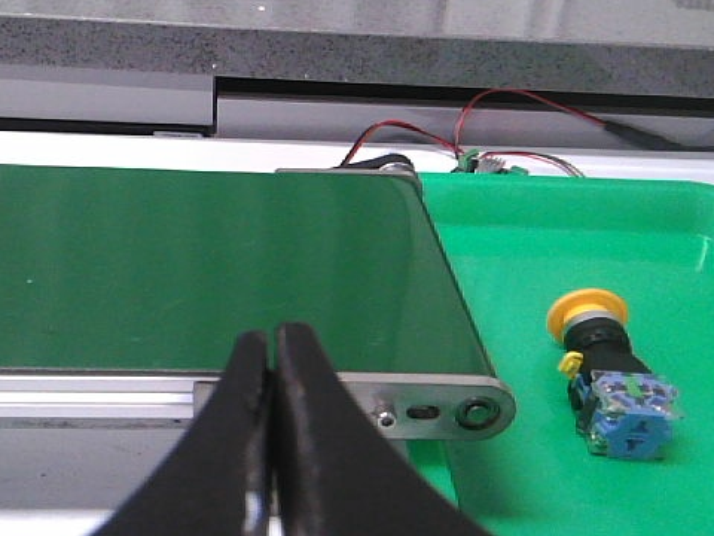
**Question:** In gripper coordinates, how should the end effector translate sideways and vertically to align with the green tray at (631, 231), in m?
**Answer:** Right 0.226 m and down 0.122 m

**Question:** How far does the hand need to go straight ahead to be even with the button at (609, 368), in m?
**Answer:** ~0.177 m

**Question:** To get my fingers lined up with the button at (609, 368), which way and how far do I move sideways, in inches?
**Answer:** Right 5.7 in

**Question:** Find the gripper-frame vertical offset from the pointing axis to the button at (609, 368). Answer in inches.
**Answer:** Down 4.6 in

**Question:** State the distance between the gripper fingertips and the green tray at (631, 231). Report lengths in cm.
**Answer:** ~42.2 cm

